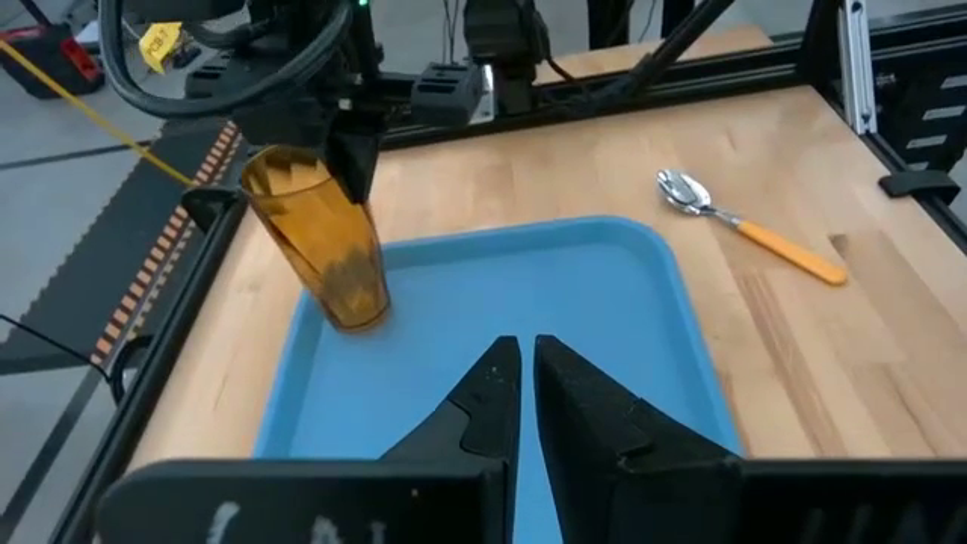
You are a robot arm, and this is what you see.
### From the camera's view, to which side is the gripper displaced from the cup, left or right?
right

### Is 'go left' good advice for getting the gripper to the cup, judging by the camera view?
yes

